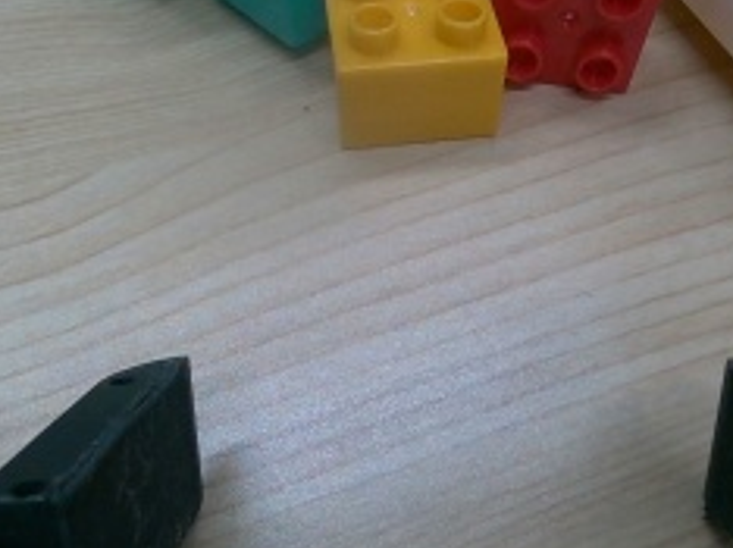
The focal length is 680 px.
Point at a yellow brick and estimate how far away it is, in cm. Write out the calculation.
Position in the image: (415, 32)
Edge pixels: (338, 66), (506, 52)
Apparent size = √((506 − 338)² + (66 − 52)²) = 169 px
Actual size ≈ 3.1 cm
Depth = focal length × actual size ÷ apparent size = 680 × 3.1 ÷ 169 = 12.5 cm
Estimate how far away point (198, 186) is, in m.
0.132
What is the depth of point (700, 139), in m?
0.139
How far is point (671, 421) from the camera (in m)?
0.109
